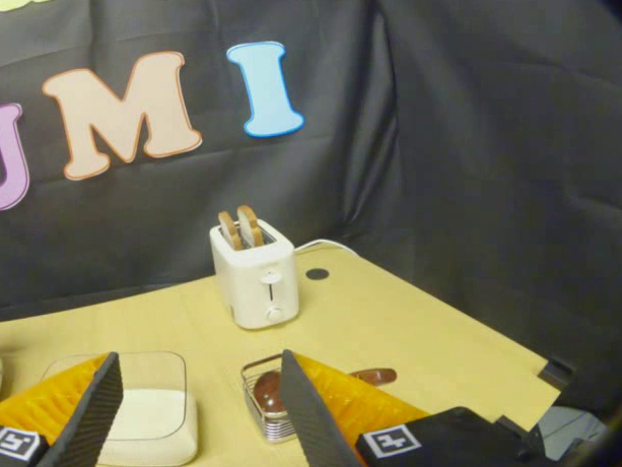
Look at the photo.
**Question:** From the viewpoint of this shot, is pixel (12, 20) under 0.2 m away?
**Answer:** no

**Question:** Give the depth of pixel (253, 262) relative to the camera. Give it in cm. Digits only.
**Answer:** 53.7

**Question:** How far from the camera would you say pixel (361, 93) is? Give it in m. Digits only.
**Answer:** 0.952

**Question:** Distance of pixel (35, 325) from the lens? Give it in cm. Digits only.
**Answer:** 51.4

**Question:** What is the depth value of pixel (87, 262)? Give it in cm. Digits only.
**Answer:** 70.8

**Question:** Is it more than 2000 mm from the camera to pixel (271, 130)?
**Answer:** no

